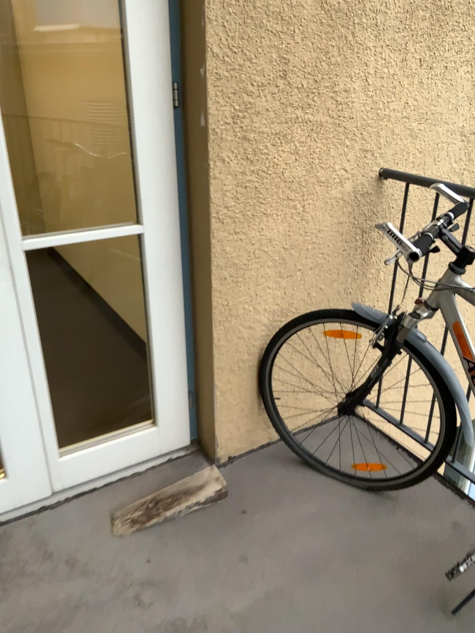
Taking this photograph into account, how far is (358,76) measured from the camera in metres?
1.78

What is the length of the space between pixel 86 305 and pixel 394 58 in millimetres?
2357

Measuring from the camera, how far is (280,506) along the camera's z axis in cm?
187

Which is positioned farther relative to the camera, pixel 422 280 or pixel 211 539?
pixel 211 539

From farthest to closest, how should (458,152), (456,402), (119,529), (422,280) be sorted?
(458,152), (119,529), (456,402), (422,280)

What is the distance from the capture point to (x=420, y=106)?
1.96 meters

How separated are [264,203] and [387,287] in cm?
70

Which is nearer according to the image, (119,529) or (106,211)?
(119,529)

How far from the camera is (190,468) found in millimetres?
2041

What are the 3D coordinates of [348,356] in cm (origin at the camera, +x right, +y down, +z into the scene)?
(46, 16, 226)

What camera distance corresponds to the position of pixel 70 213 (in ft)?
10.9

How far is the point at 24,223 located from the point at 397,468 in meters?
2.57

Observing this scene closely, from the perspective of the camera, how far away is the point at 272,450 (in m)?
2.13

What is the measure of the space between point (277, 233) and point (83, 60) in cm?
177

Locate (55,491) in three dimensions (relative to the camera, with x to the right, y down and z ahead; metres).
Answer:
(-0.64, 0.61, 1.91)

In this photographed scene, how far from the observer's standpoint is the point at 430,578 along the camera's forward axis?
161 cm

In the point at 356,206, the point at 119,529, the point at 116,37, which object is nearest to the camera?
the point at 119,529

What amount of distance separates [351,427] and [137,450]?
33.8 inches

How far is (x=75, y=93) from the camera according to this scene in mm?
2958

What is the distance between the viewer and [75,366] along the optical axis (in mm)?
2758

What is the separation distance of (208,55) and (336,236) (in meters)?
0.78

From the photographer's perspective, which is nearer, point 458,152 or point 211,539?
point 211,539

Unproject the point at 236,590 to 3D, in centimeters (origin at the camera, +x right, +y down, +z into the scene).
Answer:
(0, 79, 158)
